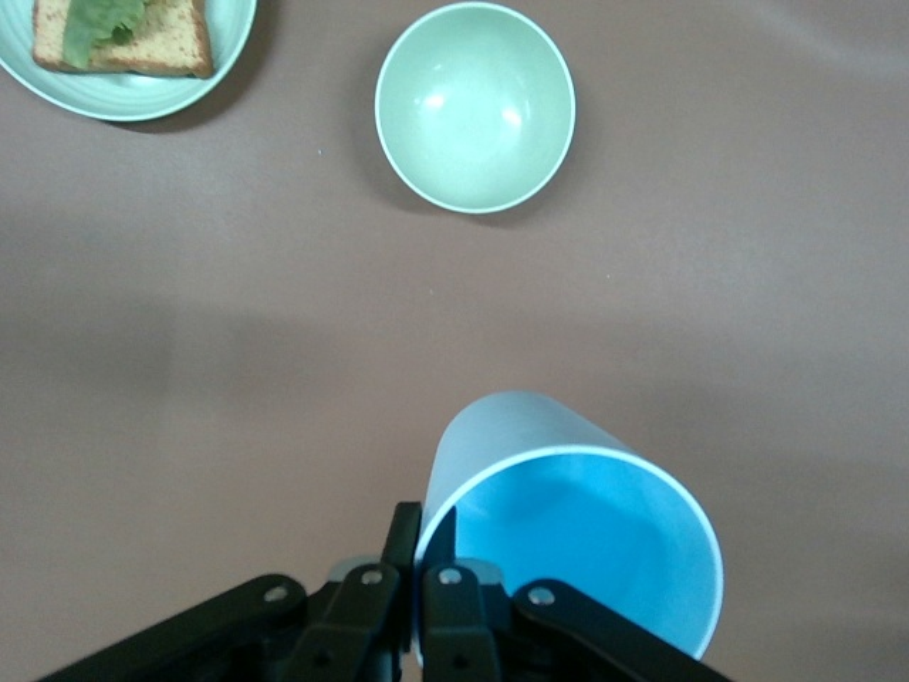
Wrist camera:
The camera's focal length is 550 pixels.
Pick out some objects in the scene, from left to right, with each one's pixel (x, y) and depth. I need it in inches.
- mint green plate: [107, 97], 15.4 in
- bread slice: [172, 37], 14.7 in
- mint green bowl: [475, 103], 16.0 in

